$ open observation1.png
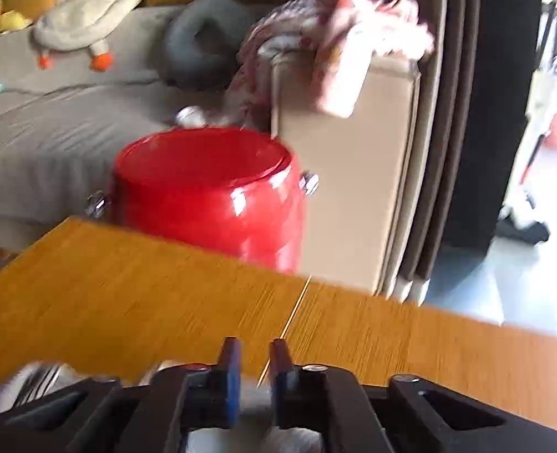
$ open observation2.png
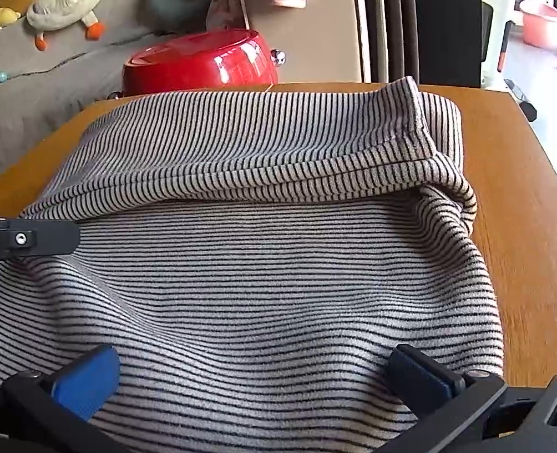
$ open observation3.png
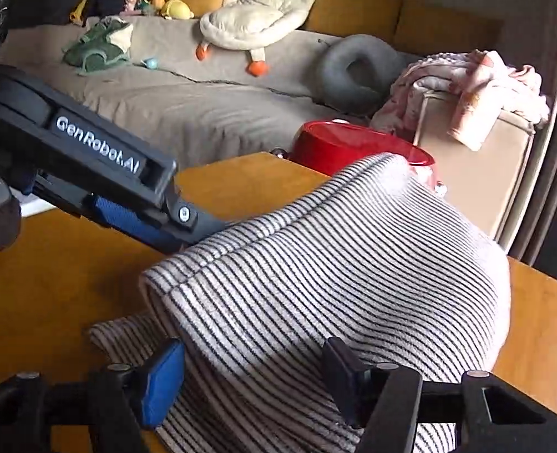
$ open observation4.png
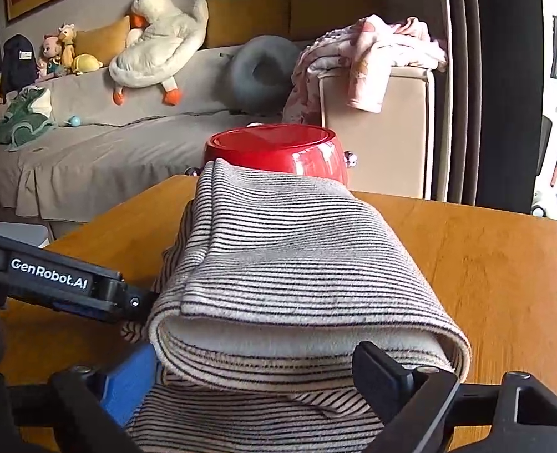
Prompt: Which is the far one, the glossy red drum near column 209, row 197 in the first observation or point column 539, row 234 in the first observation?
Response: I think point column 539, row 234 in the first observation.

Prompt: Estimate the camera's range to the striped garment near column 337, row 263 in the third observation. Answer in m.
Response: It's roughly 0.19 m from the lens.

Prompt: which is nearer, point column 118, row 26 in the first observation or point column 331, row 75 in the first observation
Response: Point column 331, row 75 in the first observation is nearer the lens.

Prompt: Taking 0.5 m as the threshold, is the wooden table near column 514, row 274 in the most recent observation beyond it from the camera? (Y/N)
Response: N

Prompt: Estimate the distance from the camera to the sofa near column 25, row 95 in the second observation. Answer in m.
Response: Around 1.14 m.

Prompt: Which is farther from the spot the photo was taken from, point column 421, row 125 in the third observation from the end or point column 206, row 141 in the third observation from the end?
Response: Farther: point column 206, row 141 in the third observation from the end

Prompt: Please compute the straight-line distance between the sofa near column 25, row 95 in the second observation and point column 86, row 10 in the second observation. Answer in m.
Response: Close to 0.51 m.

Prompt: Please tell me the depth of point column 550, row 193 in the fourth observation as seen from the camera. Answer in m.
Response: Roughly 1.53 m from the viewpoint.

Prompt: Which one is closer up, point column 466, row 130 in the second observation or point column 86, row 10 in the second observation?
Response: That's point column 466, row 130 in the second observation.

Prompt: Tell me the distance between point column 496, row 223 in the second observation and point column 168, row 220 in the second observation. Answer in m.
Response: They're about 0.20 m apart.

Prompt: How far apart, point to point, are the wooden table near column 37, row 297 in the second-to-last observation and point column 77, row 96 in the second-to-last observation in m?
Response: The distance is about 1.45 m.

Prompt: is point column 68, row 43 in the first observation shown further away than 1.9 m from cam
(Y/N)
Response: N

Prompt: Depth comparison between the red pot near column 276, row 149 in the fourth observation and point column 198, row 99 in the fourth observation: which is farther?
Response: Point column 198, row 99 in the fourth observation, it's more distant.

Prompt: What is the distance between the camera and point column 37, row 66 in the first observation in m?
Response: Around 1.44 m.

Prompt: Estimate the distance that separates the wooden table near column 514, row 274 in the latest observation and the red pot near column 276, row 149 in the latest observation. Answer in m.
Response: About 0.40 m.

